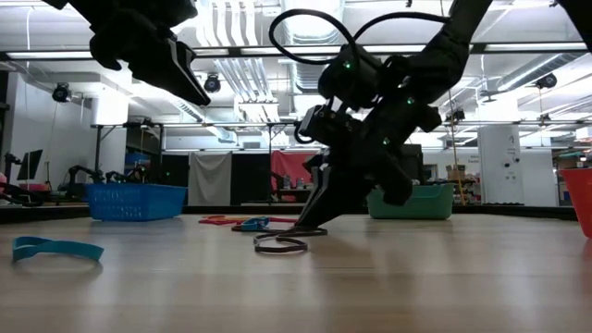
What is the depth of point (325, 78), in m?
0.377
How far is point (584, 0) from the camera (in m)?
0.382
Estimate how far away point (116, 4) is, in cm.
34.4
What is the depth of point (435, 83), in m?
0.364
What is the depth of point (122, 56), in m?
0.355
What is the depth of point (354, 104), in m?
0.375
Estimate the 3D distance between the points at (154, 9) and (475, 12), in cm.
39.0
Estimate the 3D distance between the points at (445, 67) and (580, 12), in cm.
22.4
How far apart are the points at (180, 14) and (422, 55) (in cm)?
29.6
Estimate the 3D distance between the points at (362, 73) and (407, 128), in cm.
8.5
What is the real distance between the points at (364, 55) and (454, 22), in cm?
11.9
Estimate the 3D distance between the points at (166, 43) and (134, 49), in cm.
3.4
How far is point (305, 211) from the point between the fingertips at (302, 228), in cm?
2.0
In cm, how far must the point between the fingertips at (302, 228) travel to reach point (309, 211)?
2.2
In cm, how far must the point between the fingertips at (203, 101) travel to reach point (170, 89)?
4.3
